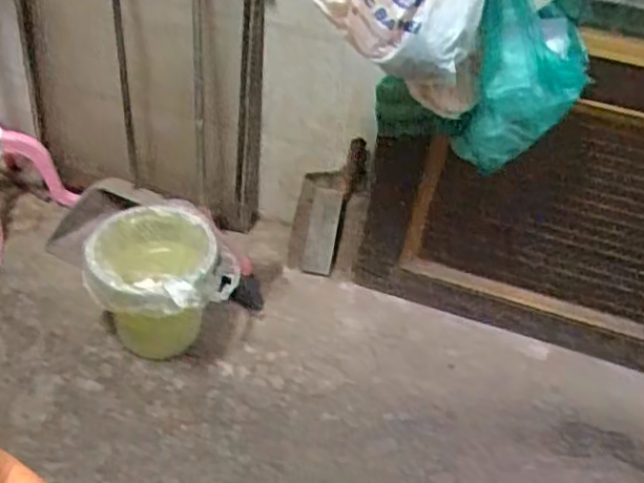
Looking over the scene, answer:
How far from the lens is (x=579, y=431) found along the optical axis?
156.2cm

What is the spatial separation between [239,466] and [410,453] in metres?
0.361

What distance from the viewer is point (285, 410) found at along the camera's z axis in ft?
4.820

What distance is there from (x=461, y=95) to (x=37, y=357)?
1.062 metres

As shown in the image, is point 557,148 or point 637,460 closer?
point 557,148

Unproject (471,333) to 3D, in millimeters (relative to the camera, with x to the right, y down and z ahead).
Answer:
(359, 222, 1680)

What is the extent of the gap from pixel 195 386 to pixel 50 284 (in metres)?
0.469

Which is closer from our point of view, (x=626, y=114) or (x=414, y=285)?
(x=626, y=114)

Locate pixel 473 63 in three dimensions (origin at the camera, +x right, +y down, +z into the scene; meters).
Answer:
(0.235, -0.277, 1.084)

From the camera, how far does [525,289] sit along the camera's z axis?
5.316 feet

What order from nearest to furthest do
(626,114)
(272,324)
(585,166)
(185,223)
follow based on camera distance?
(626,114) < (585,166) < (185,223) < (272,324)

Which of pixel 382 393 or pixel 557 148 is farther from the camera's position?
pixel 382 393

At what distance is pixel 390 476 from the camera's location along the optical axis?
1421 mm

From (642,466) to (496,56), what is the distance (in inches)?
38.19

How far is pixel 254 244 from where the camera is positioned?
1756mm

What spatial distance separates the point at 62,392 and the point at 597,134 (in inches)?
46.91

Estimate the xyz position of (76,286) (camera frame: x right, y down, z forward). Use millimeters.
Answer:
(-580, 106, 1605)

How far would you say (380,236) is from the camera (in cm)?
163.9

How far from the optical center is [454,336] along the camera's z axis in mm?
1680

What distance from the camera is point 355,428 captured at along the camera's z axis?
1.475 meters

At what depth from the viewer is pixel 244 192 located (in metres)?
1.907

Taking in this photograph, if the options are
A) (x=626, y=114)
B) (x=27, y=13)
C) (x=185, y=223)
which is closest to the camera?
(x=626, y=114)

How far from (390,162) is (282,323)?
1.522ft
